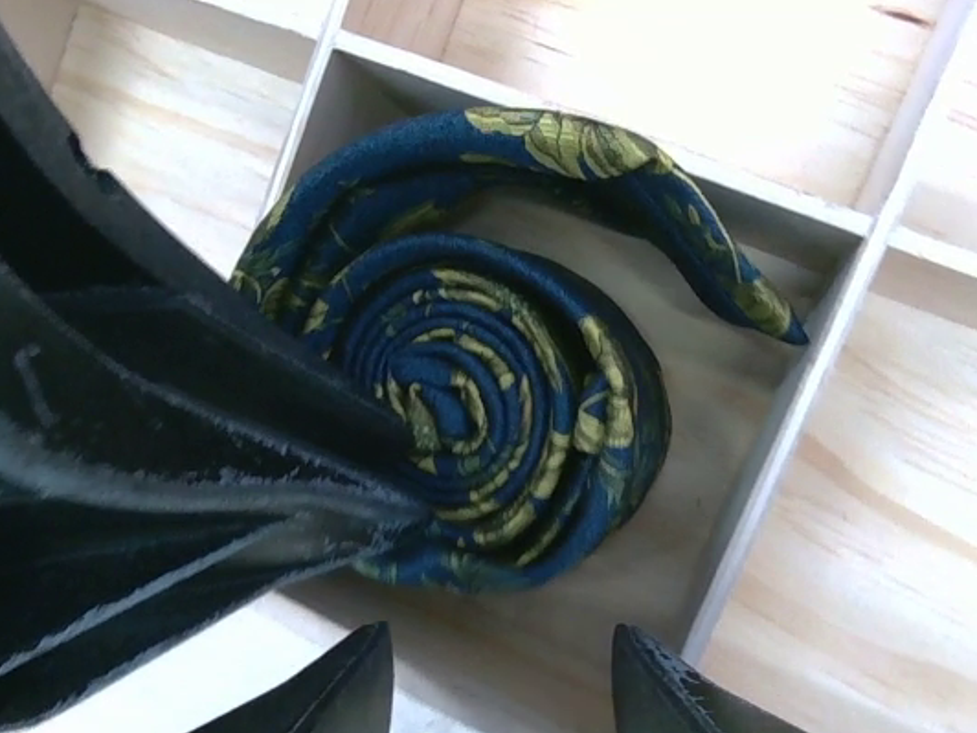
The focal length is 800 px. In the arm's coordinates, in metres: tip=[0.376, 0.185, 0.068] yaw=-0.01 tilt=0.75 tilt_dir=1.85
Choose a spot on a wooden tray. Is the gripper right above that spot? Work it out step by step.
Wooden tray: at (946, 544)
Going straight down, the gripper lands at: (553, 581)
Offset right in the image ≈ 0.089 m
Offset up in the image ≈ 0.013 m
Image right, in the arm's axes = (cos(yaw), sin(yaw)) = (cos(-0.01), sin(-0.01)) = (1.000, -0.010)
Image up, in the arm's axes = (-sin(yaw), cos(yaw)) = (0.010, 1.000)
Move = offset right × image right + offset up × image up = 0.089 × (1.000, -0.010) + 0.013 × (0.010, 1.000) = (0.089, 0.012) m
Goal = tip + move = (0.376, 0.185) + (0.089, 0.012) = (0.465, 0.197) m
Distance to move = √(0.089² + 0.012²) = 0.090 m
Lined up (within 0.02 m)? 0.090 ≥ 0.02, so no
